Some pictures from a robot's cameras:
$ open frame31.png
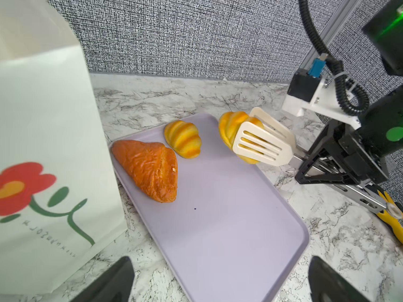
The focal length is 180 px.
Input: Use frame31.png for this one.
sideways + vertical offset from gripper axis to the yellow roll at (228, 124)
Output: 1.9 cm right, 1.1 cm up
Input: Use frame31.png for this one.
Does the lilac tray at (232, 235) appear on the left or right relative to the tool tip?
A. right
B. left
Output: A
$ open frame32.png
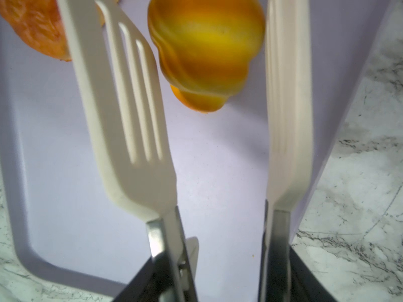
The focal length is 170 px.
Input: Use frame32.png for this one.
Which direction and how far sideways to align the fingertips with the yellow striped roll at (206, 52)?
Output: 0.8 cm left
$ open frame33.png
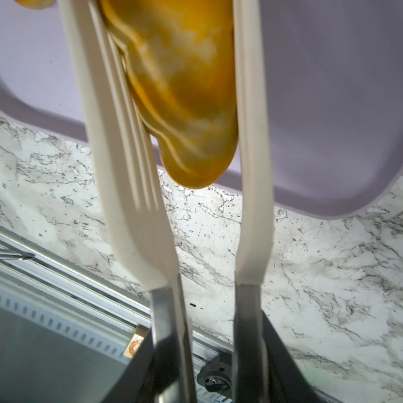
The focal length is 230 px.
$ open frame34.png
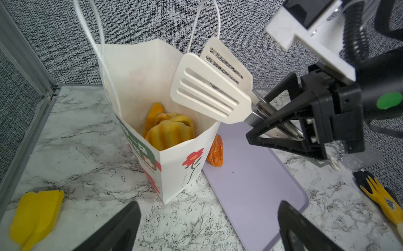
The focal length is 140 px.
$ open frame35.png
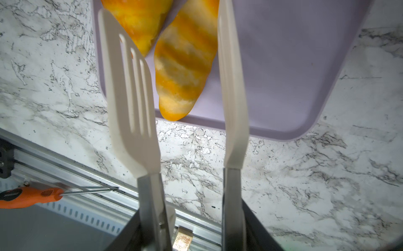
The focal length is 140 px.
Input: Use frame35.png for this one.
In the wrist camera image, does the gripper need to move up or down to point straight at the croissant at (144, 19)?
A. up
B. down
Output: A
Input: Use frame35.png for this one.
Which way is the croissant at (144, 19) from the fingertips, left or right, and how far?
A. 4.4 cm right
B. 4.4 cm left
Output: B
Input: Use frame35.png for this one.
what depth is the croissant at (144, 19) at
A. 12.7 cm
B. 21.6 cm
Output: A
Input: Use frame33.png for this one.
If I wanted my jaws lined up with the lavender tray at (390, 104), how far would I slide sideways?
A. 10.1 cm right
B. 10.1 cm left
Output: A
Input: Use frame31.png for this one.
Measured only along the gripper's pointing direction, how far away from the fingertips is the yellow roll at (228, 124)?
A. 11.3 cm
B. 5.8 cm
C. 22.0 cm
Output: C
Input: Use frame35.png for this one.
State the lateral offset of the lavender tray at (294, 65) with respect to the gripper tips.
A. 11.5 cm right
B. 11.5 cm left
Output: A
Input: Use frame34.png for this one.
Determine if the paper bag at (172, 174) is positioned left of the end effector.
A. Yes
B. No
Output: A
